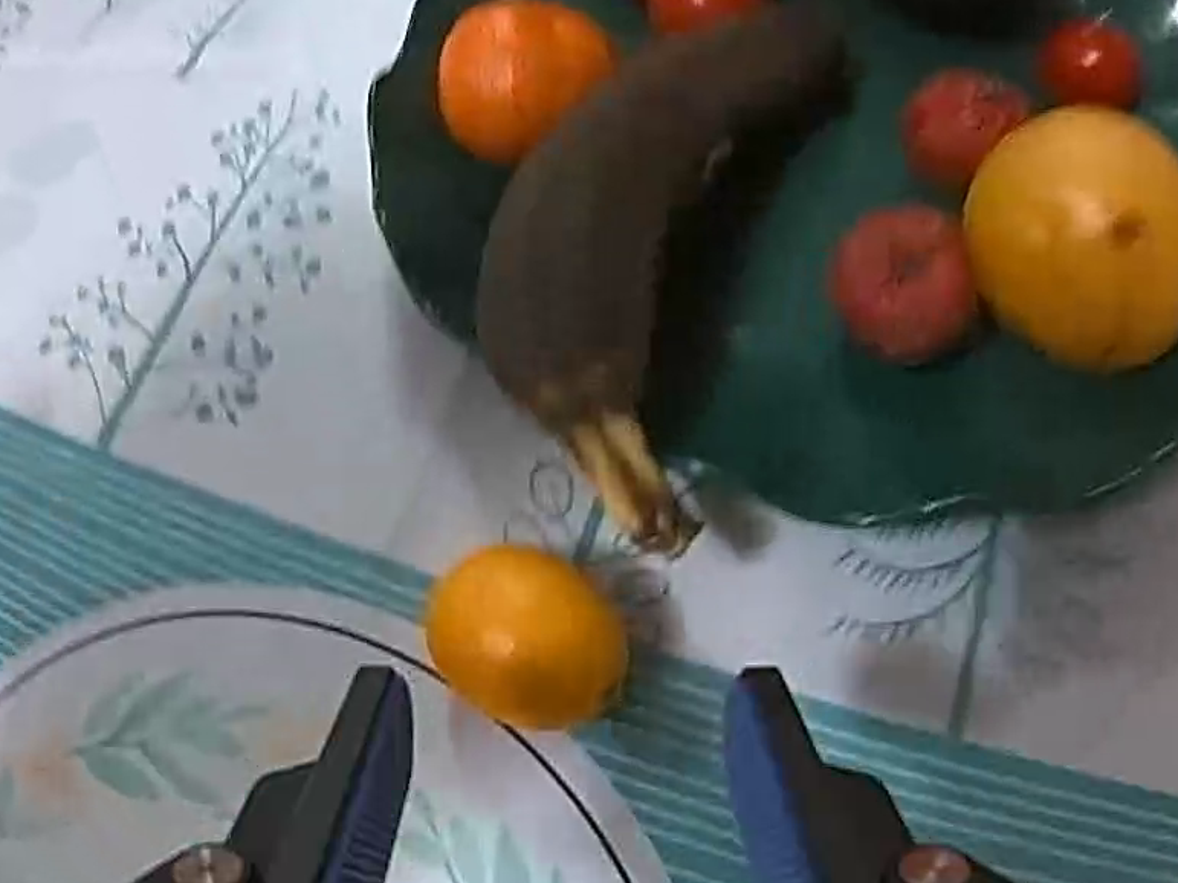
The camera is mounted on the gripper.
To place the white floral plate at 74,772 at the dark green leaf-shaped plate at 1145,404, would a person move it down or up in the picture?
Answer: Up
Is the width of the small orange at 529,636 greater than 2 cm? Return a boolean.
Answer: True
As seen in the frame, should the white floral plate at 74,772 be carried up or down to reach the blackened banana?
Answer: Up
To bring the blackened banana to the white floral plate at 74,772, is the motion to the right or to the left in the image?
Answer: Left
